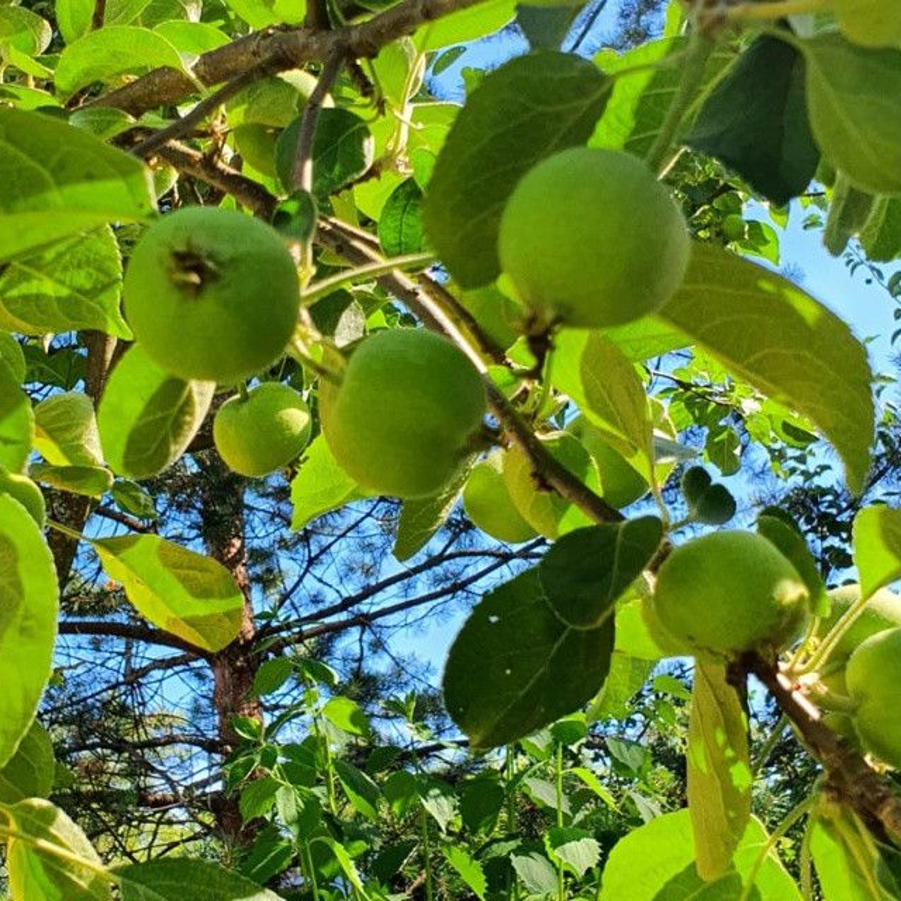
quick q: the thin twig at <311, 123> farther from cam than the small green fruit at <593, 240>? Return a boolean.
true
quick q: the surface at <271, 103> farther from cam than the surface at <178, 313>? Return a boolean.
true
Camera-to-green leaf at <13, 613> range? Measure in centimetres. Tell me briefly.
Roughly 44.2 cm from the viewpoint.
How far into the scene is the surface at <166, 307>, counting from the camera? Measure in centimetres. Tell me briefly.
It's roughly 39.8 cm from the lens.
Give me the range from the camera to the surface at <715, 279>. Measure in centimetres. Tell me briefly.
About 45.5 cm from the camera.
